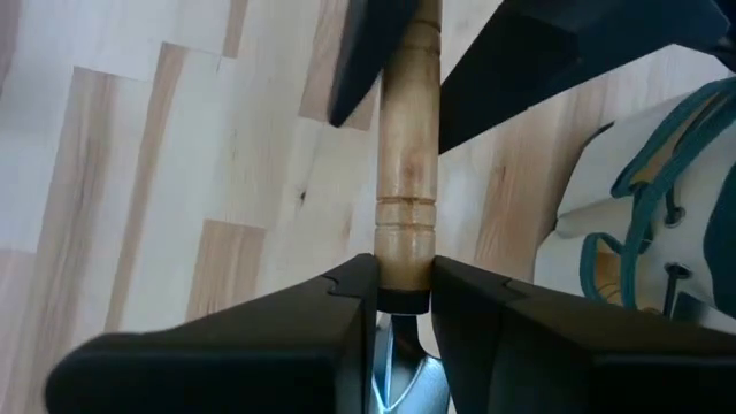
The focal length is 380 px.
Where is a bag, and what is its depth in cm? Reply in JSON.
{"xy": [637, 247], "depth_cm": 16.3}
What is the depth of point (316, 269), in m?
0.239
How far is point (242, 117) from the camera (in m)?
0.230
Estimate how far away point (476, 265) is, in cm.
25.6
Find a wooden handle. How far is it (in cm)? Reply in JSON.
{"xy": [409, 97], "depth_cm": 9.8}
